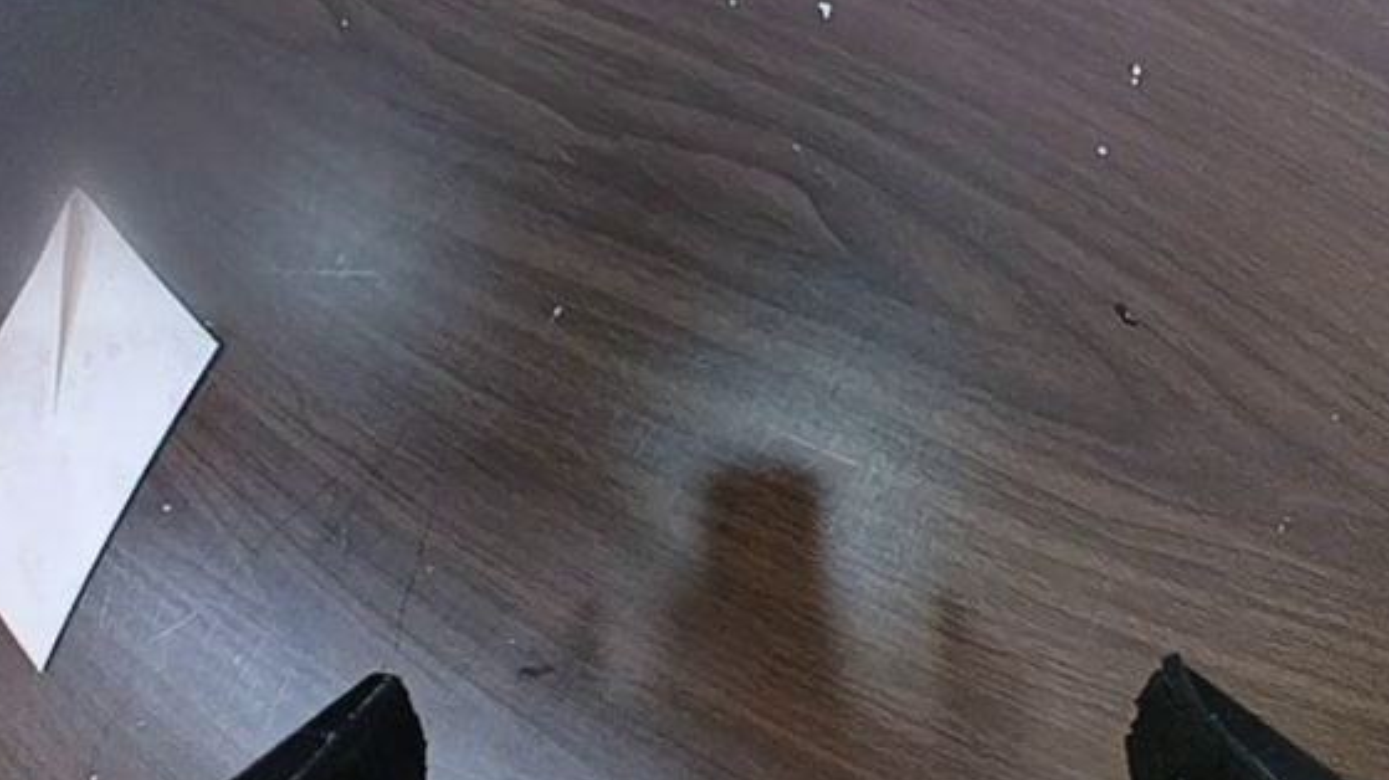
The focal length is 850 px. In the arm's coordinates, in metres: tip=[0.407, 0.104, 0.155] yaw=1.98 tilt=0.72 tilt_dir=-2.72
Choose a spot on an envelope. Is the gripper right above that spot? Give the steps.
Envelope: pixel (98, 358)
Spot straight below the gripper: (785, 629)
Offset right in the image ≈ -0.258 m
Offset up in the image ≈ 0.077 m
Image right, in the arm's axes = (cos(yaw), sin(yaw)) = (cos(1.98), sin(1.98)) = (-0.398, 0.917)
Image up, in the arm's axes = (-sin(yaw), cos(yaw)) = (-0.917, -0.398)
Move = offset right × image right + offset up × image up = -0.258 × (-0.398, 0.917) + 0.077 × (-0.917, -0.398) = (0.032, -0.267) m
Goal = tip + move = (0.407, 0.104) + (0.032, -0.267) = (0.439, -0.163) m
Length of the move = √(0.032² + (-0.267)²) = 0.269 m
Lined up (within 0.02 m)? 0.269 ≥ 0.02, so no
